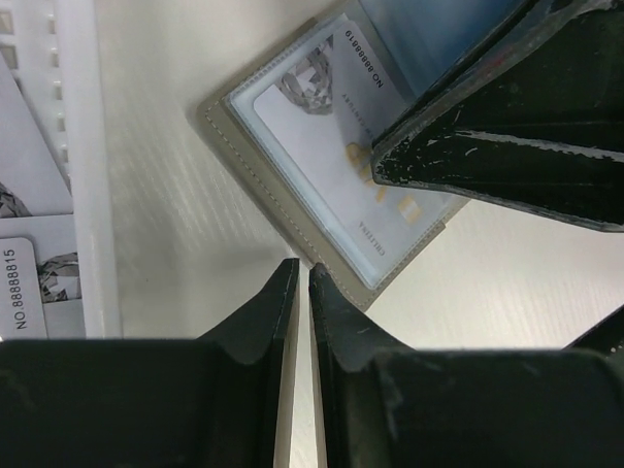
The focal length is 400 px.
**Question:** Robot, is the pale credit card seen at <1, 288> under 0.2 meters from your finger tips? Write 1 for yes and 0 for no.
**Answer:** 1

